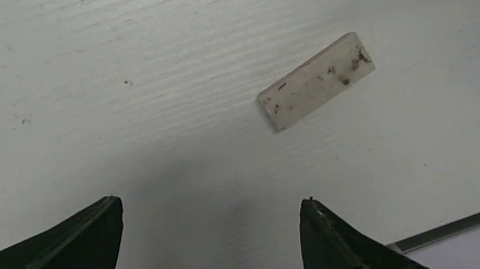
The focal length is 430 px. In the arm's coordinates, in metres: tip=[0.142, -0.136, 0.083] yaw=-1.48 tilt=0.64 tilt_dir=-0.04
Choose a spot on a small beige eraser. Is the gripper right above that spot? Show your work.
Small beige eraser: at (344, 62)
Spot straight below the gripper: (200, 155)
Offset right in the picture ≈ 0.068 m
Offset up in the picture ≈ 0.048 m
Picture right, in the arm's axes = (cos(yaw), sin(yaw)) = (cos(-1.48), sin(-1.48)) = (0.091, -0.996)
Picture up, in the arm's axes = (-sin(yaw), cos(yaw)) = (0.996, 0.091)
Move = offset right * picture right + offset up * picture up = 0.068 * (0.091, -0.996) + 0.048 * (0.996, 0.091) = (0.054, -0.063) m
Target = tip + move = (0.142, -0.136) + (0.054, -0.063) = (0.196, -0.199) m
Distance to move = sqrt(0.054^2 + (-0.063)^2) = 0.083 m
Lined up (within 0.02 m)? 0.083 >= 0.02, so no
